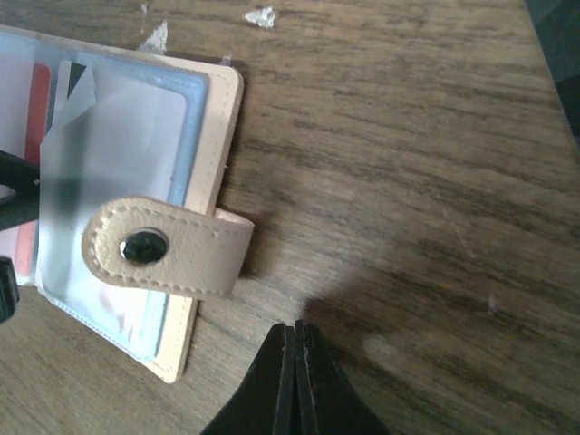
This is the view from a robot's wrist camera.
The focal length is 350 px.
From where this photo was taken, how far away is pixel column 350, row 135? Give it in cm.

8.9 centimeters.

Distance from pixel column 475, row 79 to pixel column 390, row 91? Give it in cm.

1.8 centimeters.

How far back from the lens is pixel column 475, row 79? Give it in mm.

75 millimeters.

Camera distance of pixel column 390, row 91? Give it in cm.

8.4 centimeters.

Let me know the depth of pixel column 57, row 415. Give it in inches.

6.3 inches.

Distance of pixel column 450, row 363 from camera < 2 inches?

Nope.

